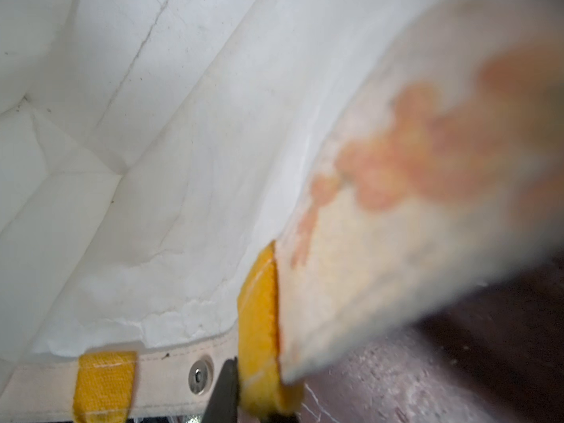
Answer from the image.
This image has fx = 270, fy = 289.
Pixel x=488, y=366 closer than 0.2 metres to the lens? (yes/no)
Yes

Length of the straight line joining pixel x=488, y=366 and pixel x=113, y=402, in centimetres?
Approximately 17.6 centimetres

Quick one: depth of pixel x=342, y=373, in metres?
Approximately 0.145 metres

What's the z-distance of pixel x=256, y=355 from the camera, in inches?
Approximately 3.4 inches

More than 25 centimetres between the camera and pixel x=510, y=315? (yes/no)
No

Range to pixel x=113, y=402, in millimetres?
Approximately 134 millimetres

